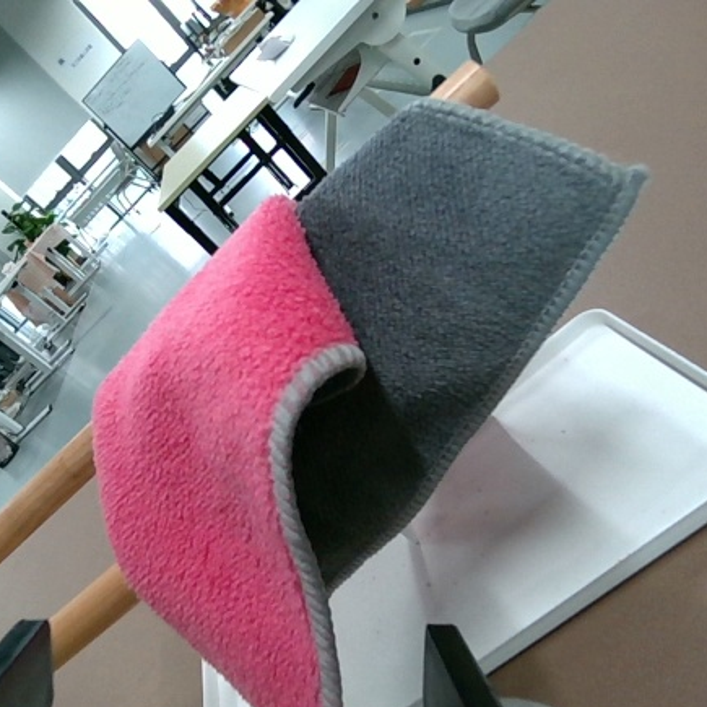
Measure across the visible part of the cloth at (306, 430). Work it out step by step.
Real size ≈ 16.9 cm
Opposite edges: (206, 658), (452, 104)
Size in pixels = sqrt((452 - 206)^2 + (658 - 104)^2) = 606 px
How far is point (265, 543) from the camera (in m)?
0.15
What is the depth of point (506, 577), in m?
0.22
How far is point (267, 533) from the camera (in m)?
0.15
